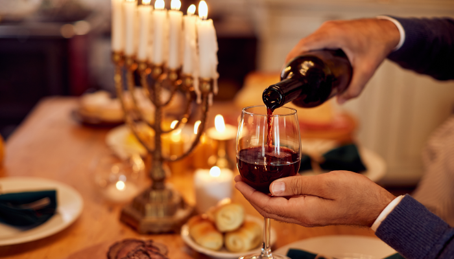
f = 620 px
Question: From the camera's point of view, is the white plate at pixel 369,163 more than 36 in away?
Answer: yes

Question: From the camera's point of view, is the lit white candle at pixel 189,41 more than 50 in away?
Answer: no

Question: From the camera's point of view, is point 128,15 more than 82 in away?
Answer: no

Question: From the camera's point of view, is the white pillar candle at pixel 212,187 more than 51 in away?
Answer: no

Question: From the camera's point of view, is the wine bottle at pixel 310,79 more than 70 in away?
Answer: no

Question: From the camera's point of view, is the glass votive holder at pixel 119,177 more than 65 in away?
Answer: no

